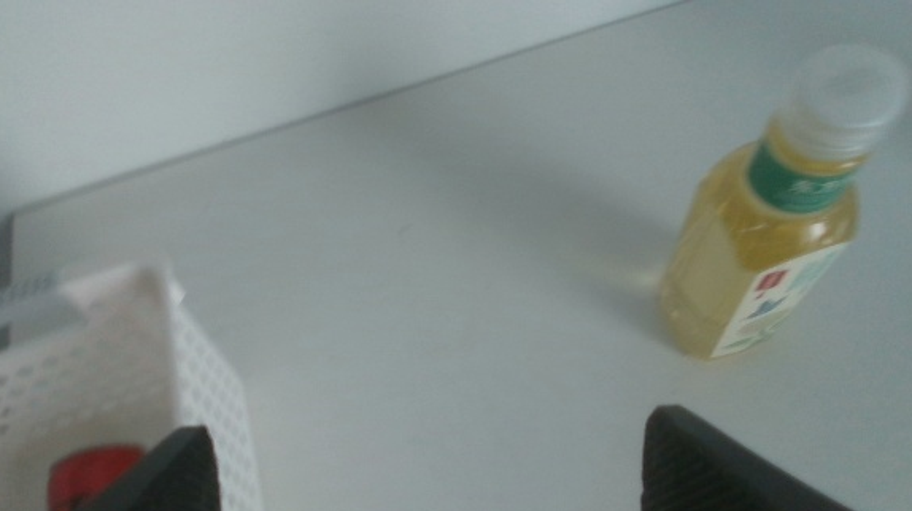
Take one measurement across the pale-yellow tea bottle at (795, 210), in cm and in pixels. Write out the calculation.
Real span ≈ 6.3 cm
Endpoints: (730, 154), (843, 250)
Span in pixels = √((843 - 730)² + (250 - 154)²) = 148 px
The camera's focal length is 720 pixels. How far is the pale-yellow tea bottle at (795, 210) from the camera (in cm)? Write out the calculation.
Depth = focal length × real span / span in pixels = 720 × 6.3 / 148 = 30.6 cm
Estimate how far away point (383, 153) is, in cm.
54.5
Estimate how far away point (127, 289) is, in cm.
36.4
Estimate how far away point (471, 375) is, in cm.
45.2
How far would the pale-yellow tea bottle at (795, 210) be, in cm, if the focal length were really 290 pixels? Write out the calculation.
Depth = focal length × real span / span in pixels = 290 × 6.3 / 148 = 12.3 cm
